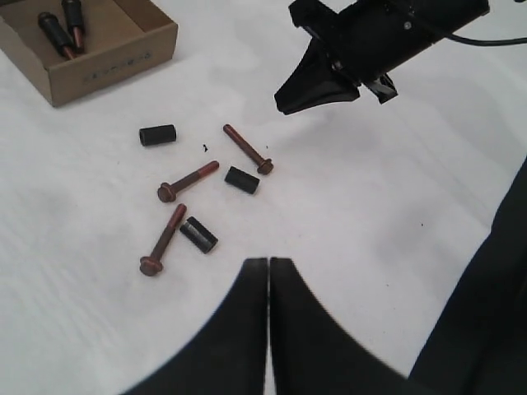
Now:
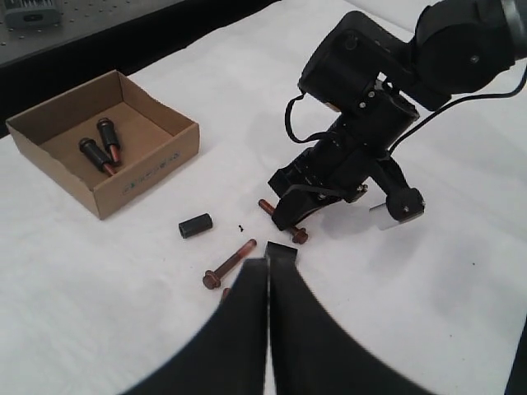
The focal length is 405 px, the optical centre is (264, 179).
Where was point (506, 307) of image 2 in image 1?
[442, 269]
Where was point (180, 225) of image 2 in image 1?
[141, 130]
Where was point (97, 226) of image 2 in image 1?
[49, 113]
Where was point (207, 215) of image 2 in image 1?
[171, 126]
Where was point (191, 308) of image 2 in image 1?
[140, 217]
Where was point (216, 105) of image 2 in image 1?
[200, 12]
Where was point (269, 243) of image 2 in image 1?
[232, 169]
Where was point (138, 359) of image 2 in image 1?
[76, 257]
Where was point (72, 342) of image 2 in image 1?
[5, 228]
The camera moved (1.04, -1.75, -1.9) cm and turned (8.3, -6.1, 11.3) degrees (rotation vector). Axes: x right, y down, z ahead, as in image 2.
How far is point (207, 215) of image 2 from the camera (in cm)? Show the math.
Match in image 1: (171, 126)
Lens distortion: small
Without the rotation = (171, 126) rotated by (-8.3, 6.1, -11.3) degrees = (213, 200)
Parallax in y = 200 - 215 = -15 px
Pixels from centre = 200 - 179 = 21 px
Depth = (focal length * move down - pixels from centre * move ahead) / parallax = (405 * (-1.75) - 21 * (-1.9)) / (-15) = (-708.75 - (-39.9)) / (-15) = -668.85 / (-15) = 44.6 cm
